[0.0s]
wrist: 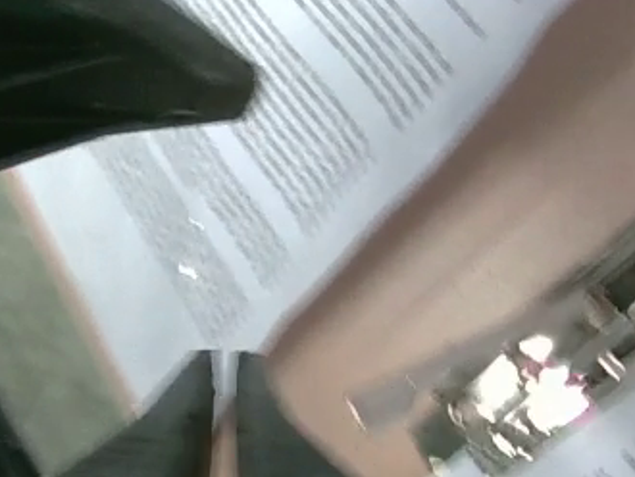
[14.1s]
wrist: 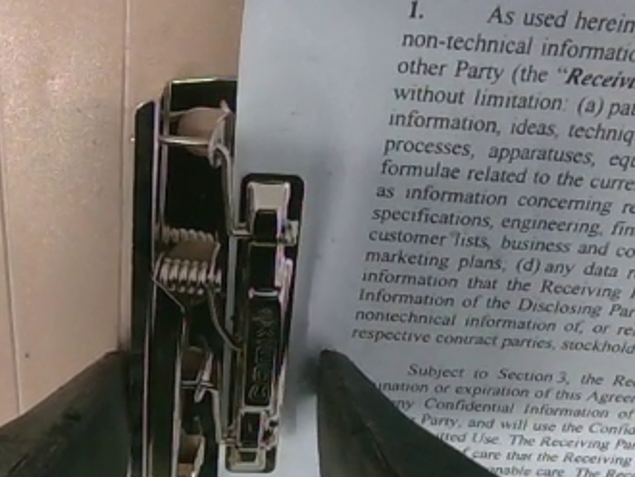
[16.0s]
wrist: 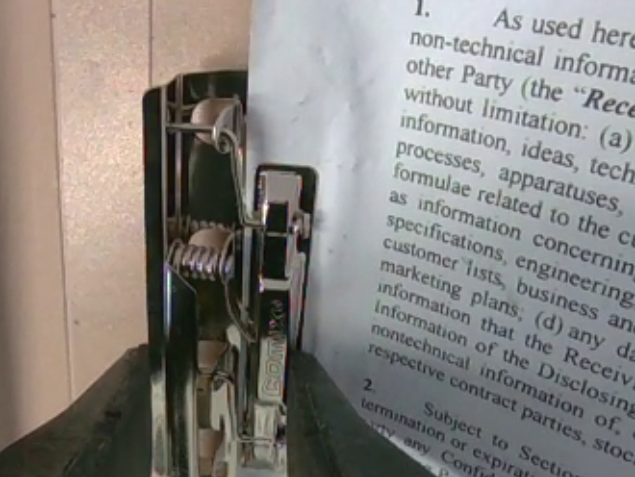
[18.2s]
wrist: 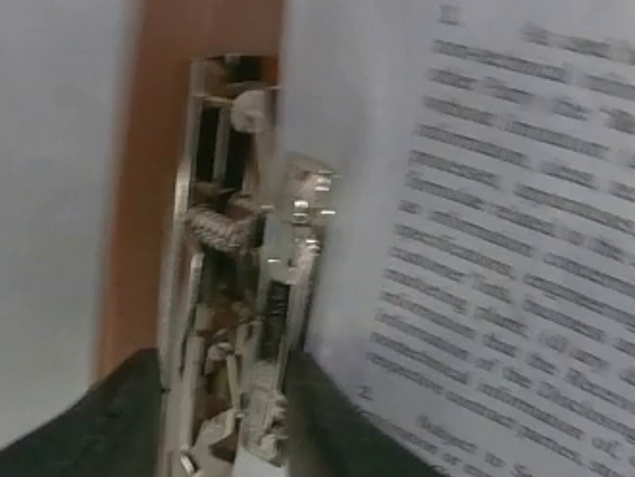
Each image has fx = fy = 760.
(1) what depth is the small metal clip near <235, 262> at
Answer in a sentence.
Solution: The small metal clip near <235, 262> lies at roughly 13.8 centimeters from the camera.
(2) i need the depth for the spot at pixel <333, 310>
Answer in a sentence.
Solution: From the lens, the spot at pixel <333, 310> is about 13.3 centimeters away.
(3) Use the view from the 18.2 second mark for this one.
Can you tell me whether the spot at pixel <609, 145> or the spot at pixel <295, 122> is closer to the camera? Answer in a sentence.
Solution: Between the spot at pixel <609, 145> and the spot at pixel <295, 122>, the one closer to the camera is the spot at pixel <609, 145>.
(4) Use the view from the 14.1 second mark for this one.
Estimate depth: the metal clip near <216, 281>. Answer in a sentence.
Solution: As far as I can tell, the metal clip near <216, 281> is 13.2 centimeters from the camera.
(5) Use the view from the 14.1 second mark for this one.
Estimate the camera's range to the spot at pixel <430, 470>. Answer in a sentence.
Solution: The spot at pixel <430, 470> appears at a camera distance of 8.7 centimeters.
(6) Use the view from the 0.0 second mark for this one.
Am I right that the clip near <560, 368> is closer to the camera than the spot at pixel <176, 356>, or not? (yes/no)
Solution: Yes
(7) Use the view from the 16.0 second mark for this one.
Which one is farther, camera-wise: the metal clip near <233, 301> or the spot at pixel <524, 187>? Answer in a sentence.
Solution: Of the metal clip near <233, 301> and the spot at pixel <524, 187>, the one farther from the camera is the metal clip near <233, 301>.
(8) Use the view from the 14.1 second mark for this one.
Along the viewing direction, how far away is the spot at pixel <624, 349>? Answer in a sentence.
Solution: The estimated depth of the spot at pixel <624, 349> from the camera is 15.2 centimeters.
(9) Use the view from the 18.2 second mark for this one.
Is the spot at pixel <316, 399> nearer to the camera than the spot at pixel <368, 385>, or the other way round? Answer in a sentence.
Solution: Comparing how far the spot at pixel <368, 385> and the spot at pixel <316, 399> are from the camera, the nearer is the spot at pixel <316, 399>.
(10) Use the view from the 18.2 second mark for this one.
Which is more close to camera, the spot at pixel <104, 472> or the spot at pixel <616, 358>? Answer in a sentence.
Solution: Checking the spot at pixel <104, 472> against the spot at pixel <616, 358>, the one with less depth is the spot at pixel <104, 472>.
